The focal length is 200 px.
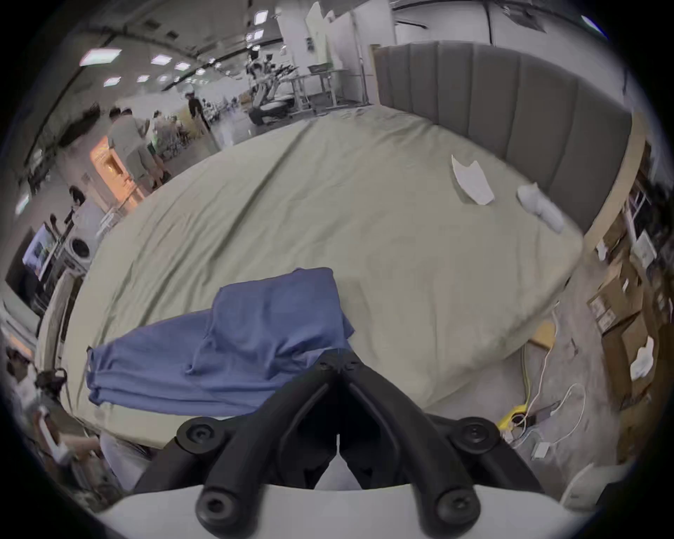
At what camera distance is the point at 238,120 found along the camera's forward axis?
12.117ft

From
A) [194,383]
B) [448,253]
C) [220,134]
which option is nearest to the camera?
[194,383]

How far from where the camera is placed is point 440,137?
49.9cm

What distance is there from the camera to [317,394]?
0.223 ft

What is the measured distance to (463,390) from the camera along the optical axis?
6.72 inches

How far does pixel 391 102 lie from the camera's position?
29.16 inches

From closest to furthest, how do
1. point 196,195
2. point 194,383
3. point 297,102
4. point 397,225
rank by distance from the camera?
1. point 194,383
2. point 397,225
3. point 196,195
4. point 297,102

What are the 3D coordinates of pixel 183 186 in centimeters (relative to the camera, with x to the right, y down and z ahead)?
(-64.0, -34.9, 62.3)

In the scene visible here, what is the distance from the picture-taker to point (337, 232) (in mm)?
313

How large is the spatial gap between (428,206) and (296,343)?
0.307 meters

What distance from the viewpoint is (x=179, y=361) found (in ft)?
0.674

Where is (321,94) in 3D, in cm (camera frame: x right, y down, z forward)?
(-36.5, -415.3, 351.3)

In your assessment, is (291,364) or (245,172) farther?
(245,172)

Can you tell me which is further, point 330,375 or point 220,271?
point 220,271

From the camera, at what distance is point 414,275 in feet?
0.814

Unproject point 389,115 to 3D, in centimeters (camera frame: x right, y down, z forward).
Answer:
(23.0, -67.7, 68.4)

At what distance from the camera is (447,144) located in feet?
1.526

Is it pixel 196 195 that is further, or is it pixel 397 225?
pixel 196 195

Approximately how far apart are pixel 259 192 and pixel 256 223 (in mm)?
121

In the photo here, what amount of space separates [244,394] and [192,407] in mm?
84

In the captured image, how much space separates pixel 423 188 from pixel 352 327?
30.3 cm

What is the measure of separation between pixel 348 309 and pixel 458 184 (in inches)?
13.91

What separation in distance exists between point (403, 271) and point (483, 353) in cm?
14.6
